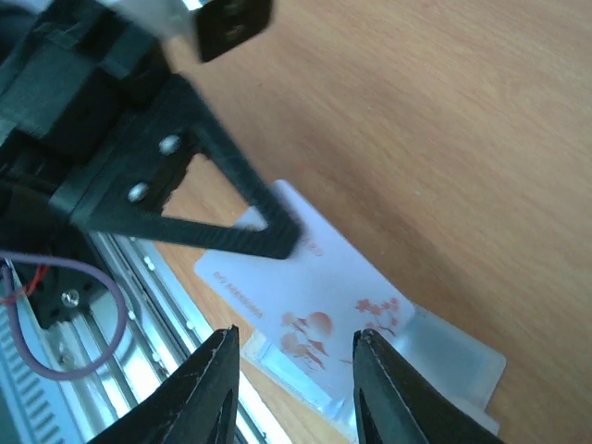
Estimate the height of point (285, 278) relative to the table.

It's 13.6 centimetres up.

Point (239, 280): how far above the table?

Its height is 14.2 centimetres.

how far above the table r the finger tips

The tips are 18.5 centimetres up.

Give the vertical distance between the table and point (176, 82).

It's 19.3 centimetres up.

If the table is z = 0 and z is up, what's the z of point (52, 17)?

It's 22.7 centimetres up.

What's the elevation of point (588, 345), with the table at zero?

Its height is 0.0 centimetres.

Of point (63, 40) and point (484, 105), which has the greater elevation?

Point (63, 40) is higher.

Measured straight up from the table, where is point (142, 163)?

It's 18.7 centimetres up.

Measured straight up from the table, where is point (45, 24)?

It's 22.7 centimetres up.

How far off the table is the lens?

It's 28.5 centimetres up.

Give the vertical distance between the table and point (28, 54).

Its height is 22.5 centimetres.

